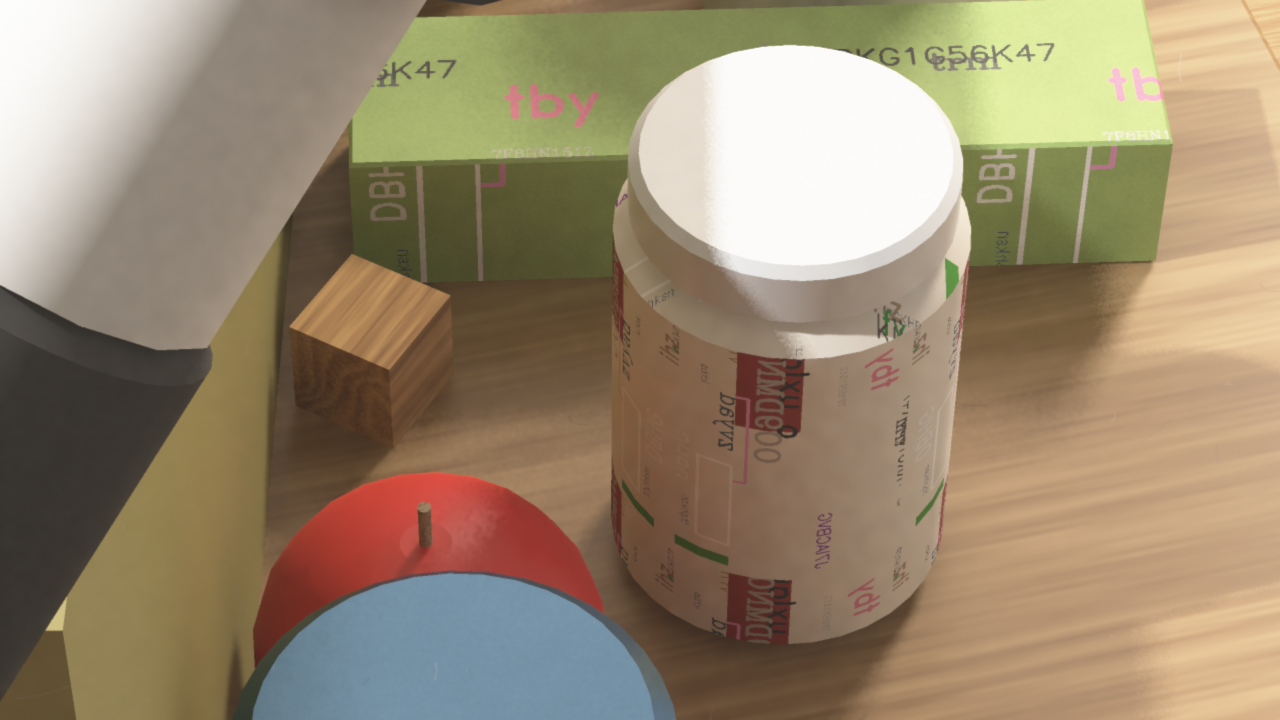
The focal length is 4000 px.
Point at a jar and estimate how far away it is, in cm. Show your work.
Pixel: (786, 342)
Edges: (784, 643), (795, 46)
Apparent size = √((795 - 784)² + (643 - 46)²) = 597 px
Actual size ≈ 12.1 cm
Distance = focal length × actual size / apparent size = 4000 × 12.1 / 597 = 81.1 cm
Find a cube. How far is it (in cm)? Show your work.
Pixel: (372, 350)
Edges: (339, 424), (404, 276)
Apparent size = √((404 - 339)² + (424 - 276)²) = 162 px
Actual size ≈ 3.4 cm
Distance = focal length × actual size / apparent size = 4000 × 3.4 / 162 = 84.0 cm
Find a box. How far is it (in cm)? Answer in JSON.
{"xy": [567, 94], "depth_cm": 86.1}
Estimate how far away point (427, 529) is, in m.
0.738
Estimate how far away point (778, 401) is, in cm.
74.6
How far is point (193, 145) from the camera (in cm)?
34.6
